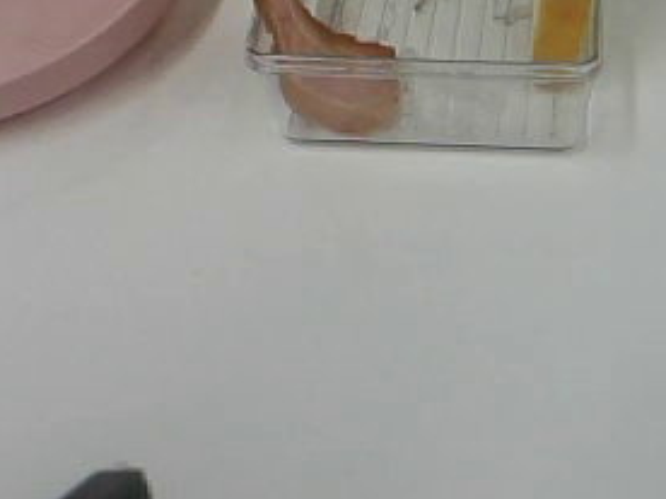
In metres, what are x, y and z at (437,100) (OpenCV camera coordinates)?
(0.040, -0.058, 0.461)

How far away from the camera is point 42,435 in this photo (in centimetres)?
41.7

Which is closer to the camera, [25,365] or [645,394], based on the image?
[645,394]

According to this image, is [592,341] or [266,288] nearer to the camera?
[592,341]

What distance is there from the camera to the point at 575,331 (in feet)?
1.360

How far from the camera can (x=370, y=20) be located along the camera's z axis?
52.8 centimetres

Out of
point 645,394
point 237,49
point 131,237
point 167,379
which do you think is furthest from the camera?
point 237,49

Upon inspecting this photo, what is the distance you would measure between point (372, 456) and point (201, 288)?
96mm

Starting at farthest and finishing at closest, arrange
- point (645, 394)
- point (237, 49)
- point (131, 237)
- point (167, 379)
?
point (237, 49) > point (131, 237) > point (167, 379) > point (645, 394)

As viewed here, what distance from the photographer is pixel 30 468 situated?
41.0 cm

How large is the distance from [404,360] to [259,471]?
61 mm

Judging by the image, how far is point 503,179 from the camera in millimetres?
463

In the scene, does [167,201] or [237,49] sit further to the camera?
[237,49]

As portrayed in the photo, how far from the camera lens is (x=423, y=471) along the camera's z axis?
0.388 meters

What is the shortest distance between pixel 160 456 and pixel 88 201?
0.394 feet

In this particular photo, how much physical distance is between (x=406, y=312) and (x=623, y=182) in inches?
3.99

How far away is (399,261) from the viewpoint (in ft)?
1.455

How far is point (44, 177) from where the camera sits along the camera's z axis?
0.492m

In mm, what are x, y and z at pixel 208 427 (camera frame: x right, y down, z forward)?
(-40, 59, 410)

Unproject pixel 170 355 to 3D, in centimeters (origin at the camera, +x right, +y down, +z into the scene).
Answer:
(-5.6, 3.7, 43.1)

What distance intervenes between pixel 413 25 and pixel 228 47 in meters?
0.080

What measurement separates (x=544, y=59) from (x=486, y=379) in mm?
141

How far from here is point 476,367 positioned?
16.15 inches
